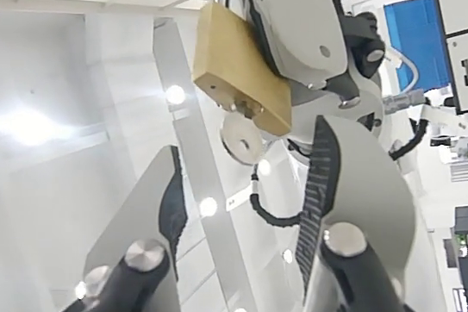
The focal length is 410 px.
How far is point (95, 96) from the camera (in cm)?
416.9
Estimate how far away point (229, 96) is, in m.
0.135
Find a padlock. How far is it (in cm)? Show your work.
Position in the image: (239, 67)
Edges: (198, 20), (276, 135)
Apparent span = √((276 − 198)² + (135 − 20)²) = 139 px
Real span ≈ 4.8 cm
Distance = focal length × real span / apparent span = 410 × 4.8 / 139 = 14.2 cm
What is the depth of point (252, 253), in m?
5.295
